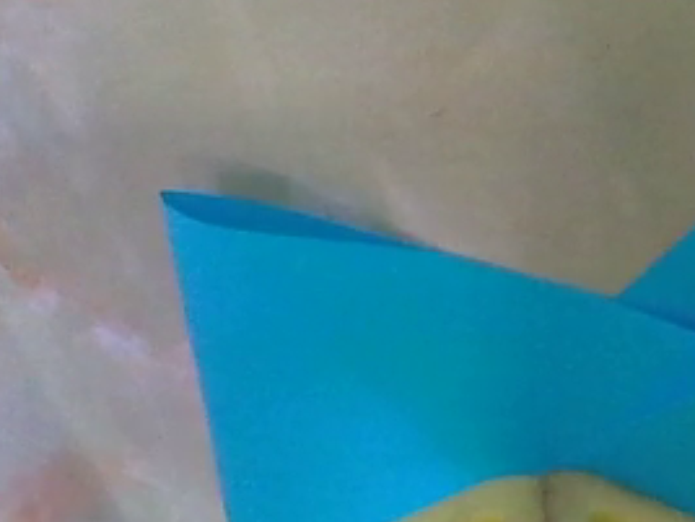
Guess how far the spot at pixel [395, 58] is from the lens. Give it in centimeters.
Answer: About 9.0cm.
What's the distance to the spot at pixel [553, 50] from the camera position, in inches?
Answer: About 3.0in.
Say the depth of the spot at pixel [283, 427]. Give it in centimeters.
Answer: About 12.2cm.
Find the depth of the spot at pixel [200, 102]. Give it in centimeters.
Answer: About 11.6cm.
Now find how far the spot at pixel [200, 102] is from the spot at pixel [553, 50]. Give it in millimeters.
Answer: About 51mm.
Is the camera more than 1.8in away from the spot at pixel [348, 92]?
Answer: Yep.
